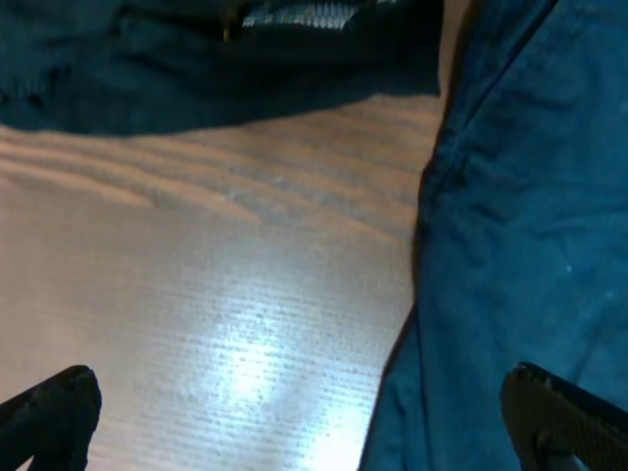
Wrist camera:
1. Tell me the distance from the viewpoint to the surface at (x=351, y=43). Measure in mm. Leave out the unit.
187
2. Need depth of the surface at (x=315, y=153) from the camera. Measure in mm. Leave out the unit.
222
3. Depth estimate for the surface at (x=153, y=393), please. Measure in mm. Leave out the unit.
242
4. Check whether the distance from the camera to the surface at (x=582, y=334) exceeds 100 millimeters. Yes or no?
yes
